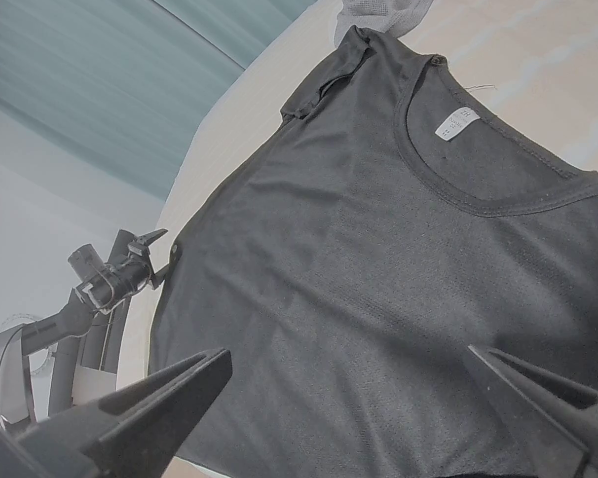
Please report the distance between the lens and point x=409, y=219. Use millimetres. 157 mm
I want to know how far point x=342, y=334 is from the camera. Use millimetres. 161 mm
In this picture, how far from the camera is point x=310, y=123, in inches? 12 in
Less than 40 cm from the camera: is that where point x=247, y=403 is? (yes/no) Yes
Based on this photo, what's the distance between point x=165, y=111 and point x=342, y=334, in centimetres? 207 cm
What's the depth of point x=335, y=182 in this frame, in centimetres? 22 cm
